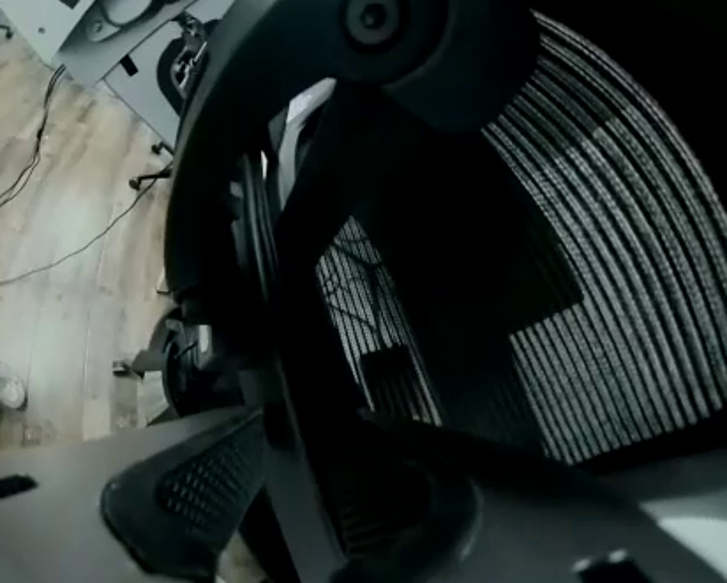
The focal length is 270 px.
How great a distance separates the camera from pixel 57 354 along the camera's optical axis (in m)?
0.49

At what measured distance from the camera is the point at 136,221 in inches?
35.34

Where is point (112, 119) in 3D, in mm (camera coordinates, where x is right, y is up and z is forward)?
(-1416, 1052, 936)

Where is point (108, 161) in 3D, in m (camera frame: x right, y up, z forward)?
(-1.242, 0.674, 0.854)

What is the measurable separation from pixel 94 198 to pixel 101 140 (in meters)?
0.46

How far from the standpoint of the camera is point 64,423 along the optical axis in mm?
436

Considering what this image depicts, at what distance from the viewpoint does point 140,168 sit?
1002 mm

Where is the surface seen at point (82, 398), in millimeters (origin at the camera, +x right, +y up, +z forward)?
(-858, -366, 510)

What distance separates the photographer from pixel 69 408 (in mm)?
466

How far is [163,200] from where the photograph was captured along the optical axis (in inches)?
41.56

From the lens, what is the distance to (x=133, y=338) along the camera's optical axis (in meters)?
0.73

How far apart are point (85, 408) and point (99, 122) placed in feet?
5.06

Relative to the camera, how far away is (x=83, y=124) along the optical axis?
771 mm

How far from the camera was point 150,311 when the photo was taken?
0.82m
